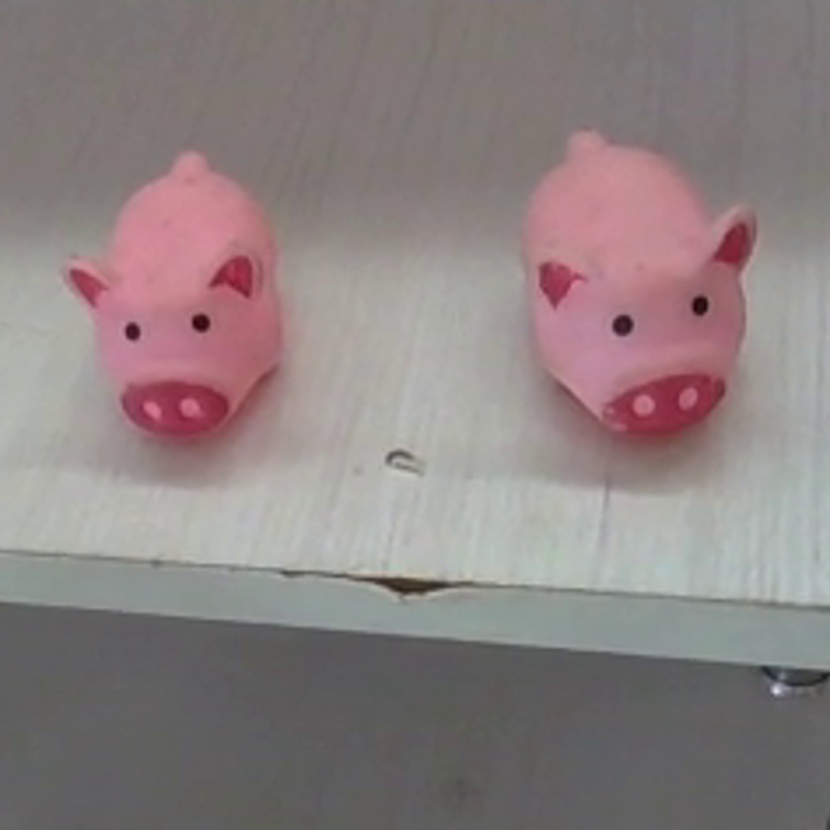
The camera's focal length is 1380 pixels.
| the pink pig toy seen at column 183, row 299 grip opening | 3.7 centimetres |
